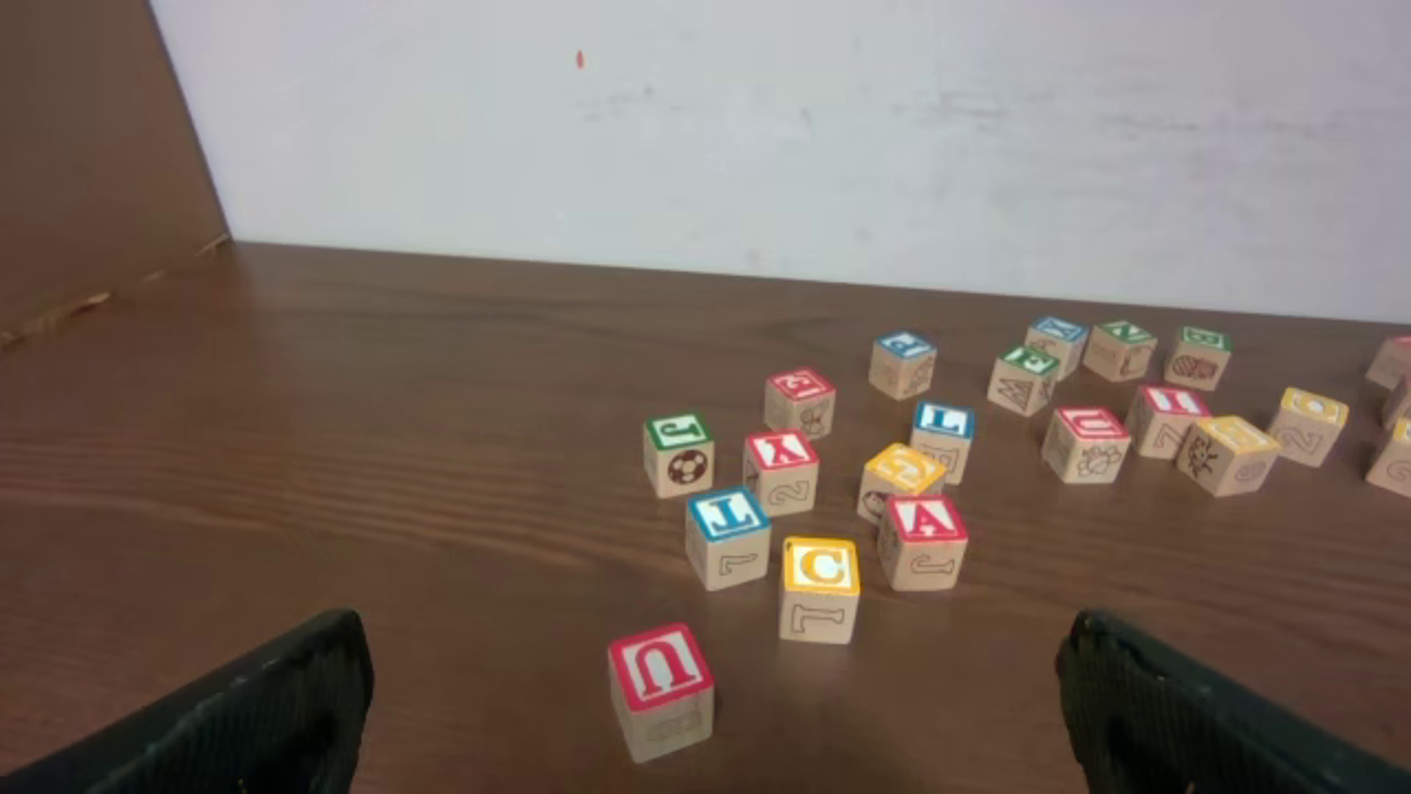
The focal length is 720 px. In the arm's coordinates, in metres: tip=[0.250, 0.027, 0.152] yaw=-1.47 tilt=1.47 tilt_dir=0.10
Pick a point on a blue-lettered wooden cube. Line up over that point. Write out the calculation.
Blue-lettered wooden cube: pixel (905, 353)
Going straight down, the gripper lands: below the picture
Error right in the picture ~ 0.126 m
Error up in the picture ~ 0.329 m
Picture right, in the arm's axes = (cos(yaw), sin(yaw)) = (cos(-1.47), sin(-1.47)) = (0.101, -0.995)
Picture up, in the arm's axes = (-sin(yaw), cos(yaw)) = (0.995, 0.101)
Move = error right * picture right + error up * picture up = 0.126 * (0.101, -0.995) + 0.329 * (0.995, 0.101) = (0.340, -0.092) m
Goal = tip + move = (0.250, 0.027) + (0.340, -0.092) = (0.590, -0.065) m
Distance to move = sqrt(0.340**2 + (-0.092)**2) = 0.352 m
Lined up already (within 0.02 m)? 0.352 >= 0.02, so no
